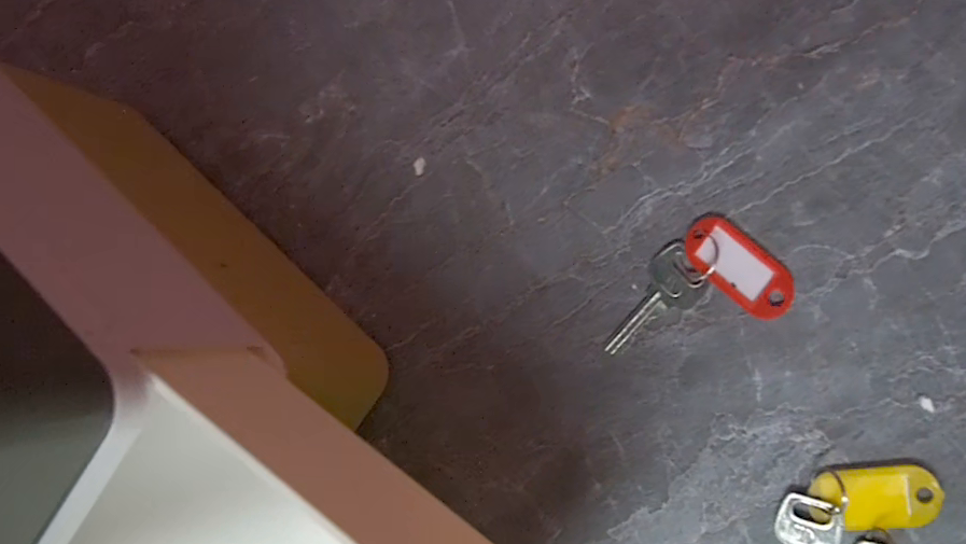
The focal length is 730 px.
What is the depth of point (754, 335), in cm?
29.4
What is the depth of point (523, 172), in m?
0.319
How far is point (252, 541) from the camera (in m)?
0.258
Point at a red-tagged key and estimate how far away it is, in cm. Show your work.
Pixel: (746, 273)
Endpoints: (690, 227), (789, 307)
Size in pixels = √((789 - 690)² + (307 - 227)²) = 127 px
Actual size ≈ 5.0 cm
Distance = focal length × actual size / size in pixels = 730 × 5.0 / 127 = 28.7 cm
